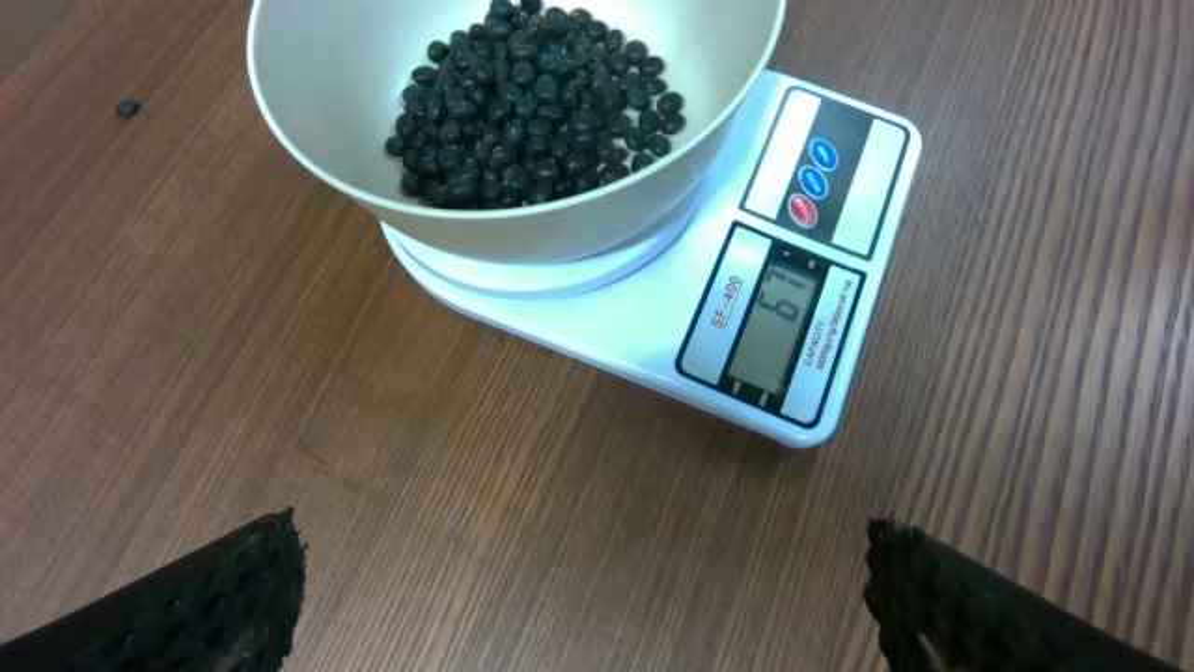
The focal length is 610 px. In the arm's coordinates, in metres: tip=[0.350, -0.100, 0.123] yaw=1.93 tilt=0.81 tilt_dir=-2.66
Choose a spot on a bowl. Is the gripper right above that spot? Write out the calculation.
Bowl: at (338, 53)
Where the gripper would land: (641, 555)
Offset right in the picture ≈ -0.105 m
Offset up in the picture ≈ 0.174 m
Picture right, in the arm's axes = (cos(yaw), sin(yaw)) = (cos(1.93), sin(1.93)) = (-0.352, 0.936)
Picture up, in the arm's axes = (-sin(yaw), cos(yaw)) = (-0.936, -0.352)
Move = offset right * picture right + offset up * picture up = -0.105 * (-0.352, 0.936) + 0.174 * (-0.936, -0.352) = (-0.126, -0.160) m
Goal = tip + move = (0.350, -0.100) + (-0.126, -0.160) = (0.224, -0.260) m
Distance to move = sqrt((-0.126)^2 + (-0.160)^2) = 0.204 m
Lined up (within 0.02 m)? 0.204 >= 0.02, so no
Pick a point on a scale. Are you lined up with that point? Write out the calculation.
Scale: at (719, 310)
Where the gripper would land: (641, 555)
Offset right in the picture ≈ 0.033 m
Offset up in the picture ≈ 0.087 m
Picture right, in the arm's axes = (cos(yaw), sin(yaw)) = (cos(1.93), sin(1.93)) = (-0.352, 0.936)
Picture up, in the arm's axes = (-sin(yaw), cos(yaw)) = (-0.936, -0.352)
Move = offset right * picture right + offset up * picture up = 0.033 * (-0.352, 0.936) + 0.087 * (-0.936, -0.352) = (-0.093, 0.000) m
Goal = tip + move = (0.350, -0.100) + (-0.093, 0.000) = (0.257, -0.100) m
Distance to move = sqrt((-0.093)^2 + 0.000^2) = 0.093 m
Lined up (within 0.02 m)? 0.093 >= 0.02, so no
